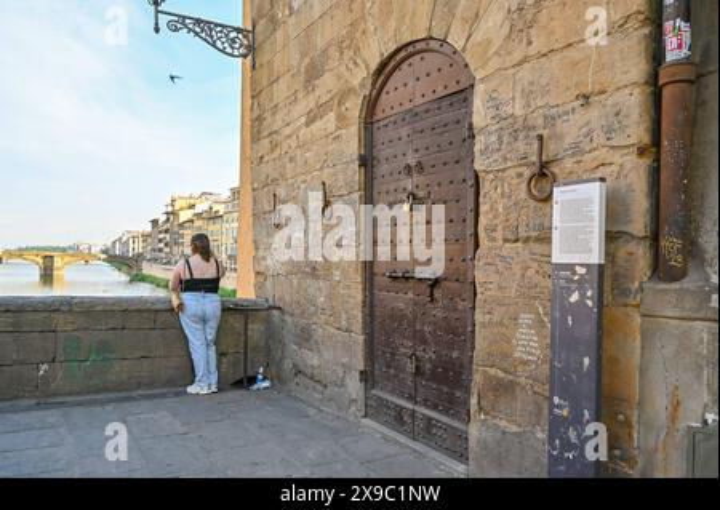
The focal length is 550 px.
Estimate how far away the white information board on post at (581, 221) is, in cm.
223.0
